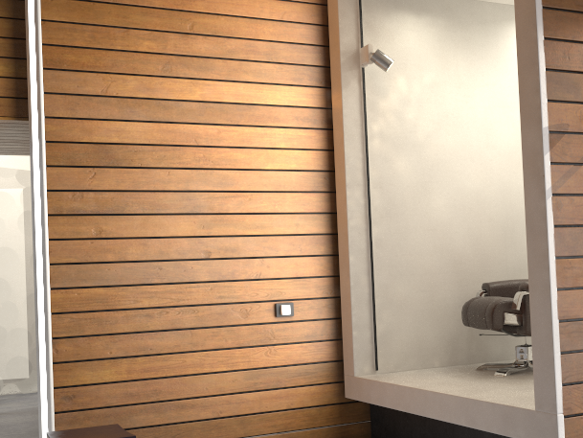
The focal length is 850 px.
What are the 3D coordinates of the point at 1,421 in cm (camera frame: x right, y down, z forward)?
(-243, 170, 726)

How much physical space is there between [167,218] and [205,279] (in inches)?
16.6

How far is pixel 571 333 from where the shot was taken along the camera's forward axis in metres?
3.51

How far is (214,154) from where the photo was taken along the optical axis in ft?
16.8

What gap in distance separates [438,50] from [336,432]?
257 centimetres

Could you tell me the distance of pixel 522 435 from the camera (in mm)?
3666

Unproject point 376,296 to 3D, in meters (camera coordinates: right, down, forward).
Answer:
(0.53, 0.49, 5.27)

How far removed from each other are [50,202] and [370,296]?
6.43 feet

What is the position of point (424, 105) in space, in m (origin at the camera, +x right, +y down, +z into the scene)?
(0.87, -0.74, 5.52)

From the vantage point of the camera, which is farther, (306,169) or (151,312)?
(306,169)

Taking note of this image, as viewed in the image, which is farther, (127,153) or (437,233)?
(437,233)

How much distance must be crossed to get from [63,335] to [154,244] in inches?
27.8

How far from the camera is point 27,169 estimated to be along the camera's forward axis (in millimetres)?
9336

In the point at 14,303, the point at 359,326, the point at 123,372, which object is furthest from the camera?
the point at 14,303

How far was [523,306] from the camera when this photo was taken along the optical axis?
475 cm

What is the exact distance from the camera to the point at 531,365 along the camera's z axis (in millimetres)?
4950

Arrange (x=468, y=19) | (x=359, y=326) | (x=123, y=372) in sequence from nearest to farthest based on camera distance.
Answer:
(x=123, y=372)
(x=359, y=326)
(x=468, y=19)

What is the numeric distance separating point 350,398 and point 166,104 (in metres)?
2.09

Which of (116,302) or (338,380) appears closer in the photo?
(116,302)

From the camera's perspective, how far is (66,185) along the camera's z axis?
4781mm

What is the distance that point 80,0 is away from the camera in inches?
194

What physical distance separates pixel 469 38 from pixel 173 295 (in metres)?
2.62

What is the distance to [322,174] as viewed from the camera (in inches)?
212
